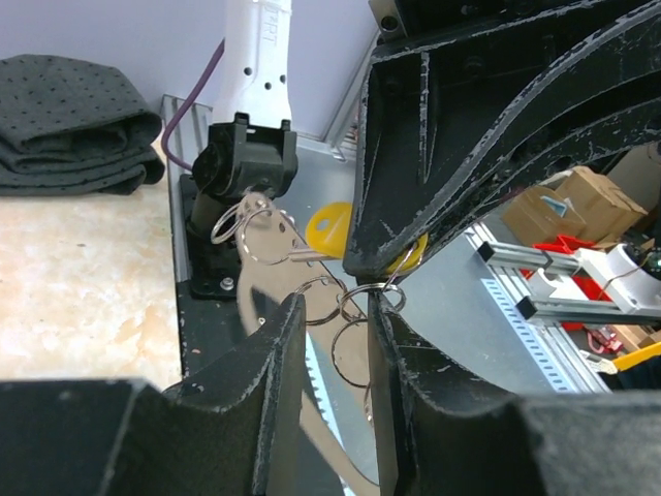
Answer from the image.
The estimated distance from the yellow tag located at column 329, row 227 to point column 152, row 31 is 61cm.
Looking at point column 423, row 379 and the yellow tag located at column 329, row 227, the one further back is the yellow tag located at column 329, row 227.
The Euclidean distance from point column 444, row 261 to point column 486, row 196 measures 57cm.
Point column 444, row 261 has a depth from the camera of 69cm.
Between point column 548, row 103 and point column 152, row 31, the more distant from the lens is point column 152, row 31.
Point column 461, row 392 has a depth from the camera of 7cm.
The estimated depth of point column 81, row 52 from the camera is 61cm.
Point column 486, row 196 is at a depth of 14cm.
